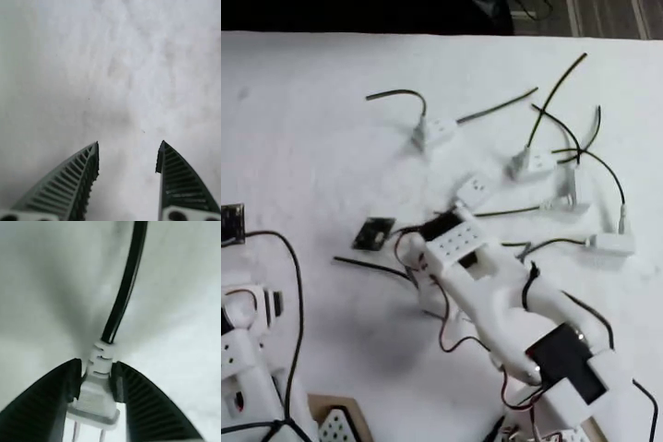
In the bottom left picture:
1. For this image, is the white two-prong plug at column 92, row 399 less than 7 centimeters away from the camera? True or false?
False
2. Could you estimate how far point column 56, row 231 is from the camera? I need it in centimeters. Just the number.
10.0
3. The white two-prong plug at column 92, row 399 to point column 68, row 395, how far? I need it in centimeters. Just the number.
1.6
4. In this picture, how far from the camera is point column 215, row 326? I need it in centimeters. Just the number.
11.9
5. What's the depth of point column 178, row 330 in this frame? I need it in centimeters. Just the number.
12.2
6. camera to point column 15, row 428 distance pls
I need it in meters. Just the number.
0.085
